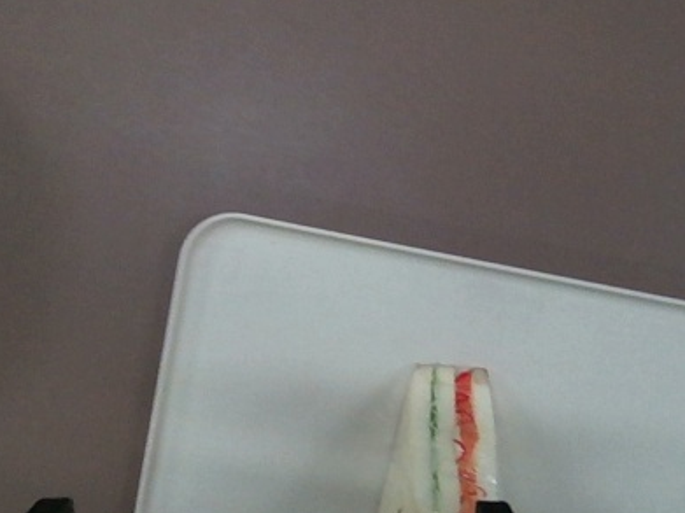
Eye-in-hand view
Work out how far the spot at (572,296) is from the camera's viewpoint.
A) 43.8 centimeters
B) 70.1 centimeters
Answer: A
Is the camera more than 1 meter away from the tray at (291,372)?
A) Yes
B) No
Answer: B
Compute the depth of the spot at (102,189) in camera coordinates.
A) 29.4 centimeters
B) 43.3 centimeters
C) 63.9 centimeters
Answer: B
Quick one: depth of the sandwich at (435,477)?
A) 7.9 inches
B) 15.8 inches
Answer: B
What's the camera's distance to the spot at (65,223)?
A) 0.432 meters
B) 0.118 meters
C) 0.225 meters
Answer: A
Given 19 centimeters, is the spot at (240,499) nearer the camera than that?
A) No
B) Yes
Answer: A
